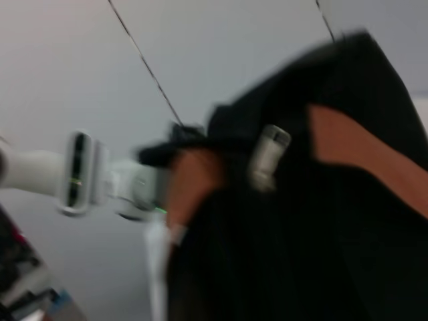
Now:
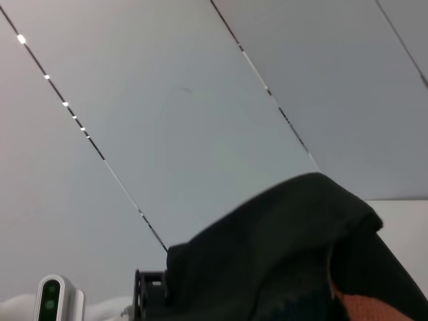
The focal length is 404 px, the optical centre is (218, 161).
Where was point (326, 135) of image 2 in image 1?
[349, 11]
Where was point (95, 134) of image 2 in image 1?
out of view
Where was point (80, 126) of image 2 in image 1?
out of view
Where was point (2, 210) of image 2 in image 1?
[12, 64]
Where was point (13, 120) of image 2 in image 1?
out of view
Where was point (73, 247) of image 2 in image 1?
[84, 108]
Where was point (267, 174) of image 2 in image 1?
[282, 51]
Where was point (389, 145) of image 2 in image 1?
[416, 22]
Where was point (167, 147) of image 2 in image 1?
[180, 12]
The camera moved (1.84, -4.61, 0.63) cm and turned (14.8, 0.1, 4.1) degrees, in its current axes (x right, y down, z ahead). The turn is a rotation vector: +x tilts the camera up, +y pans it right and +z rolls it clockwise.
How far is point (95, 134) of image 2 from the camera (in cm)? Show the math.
Match in image 1: out of view, so can't triangulate
Estimated depth: about 85.4 cm
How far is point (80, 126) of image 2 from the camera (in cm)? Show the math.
Match in image 1: out of view, so can't triangulate
Estimated depth: about 84.9 cm
